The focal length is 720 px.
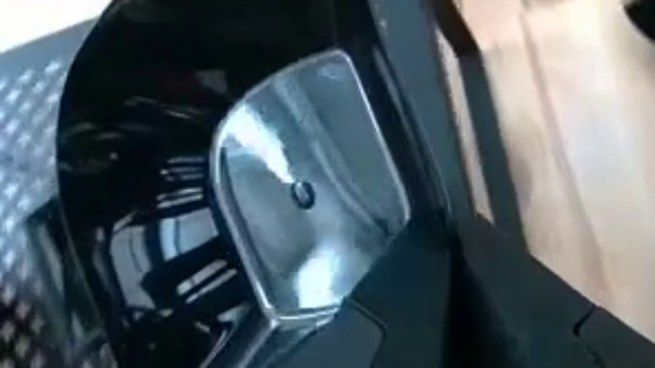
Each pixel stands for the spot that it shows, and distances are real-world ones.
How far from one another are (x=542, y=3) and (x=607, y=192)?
125 mm

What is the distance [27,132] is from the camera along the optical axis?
35.1 cm

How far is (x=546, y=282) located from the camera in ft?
0.26

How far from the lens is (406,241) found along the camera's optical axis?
0.304 feet

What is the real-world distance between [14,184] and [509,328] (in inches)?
12.50

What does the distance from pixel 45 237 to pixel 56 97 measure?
3.12 inches

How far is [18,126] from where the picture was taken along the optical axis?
1.163 ft

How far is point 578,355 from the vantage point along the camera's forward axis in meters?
0.06

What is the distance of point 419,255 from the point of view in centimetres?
8.8

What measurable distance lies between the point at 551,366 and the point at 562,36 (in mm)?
388

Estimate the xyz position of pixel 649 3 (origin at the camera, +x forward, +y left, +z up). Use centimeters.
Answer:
(37.1, -17.4, 9.7)

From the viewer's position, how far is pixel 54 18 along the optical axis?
0.59 metres

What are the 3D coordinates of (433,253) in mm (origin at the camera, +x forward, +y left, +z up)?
(89, -13, -8)

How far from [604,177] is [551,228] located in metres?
0.04

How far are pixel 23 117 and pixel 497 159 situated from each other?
9.90 inches

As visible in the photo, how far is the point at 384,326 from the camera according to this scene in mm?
70

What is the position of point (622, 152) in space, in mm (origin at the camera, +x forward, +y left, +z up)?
(388, -164, 17)

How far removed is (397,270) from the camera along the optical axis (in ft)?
0.28
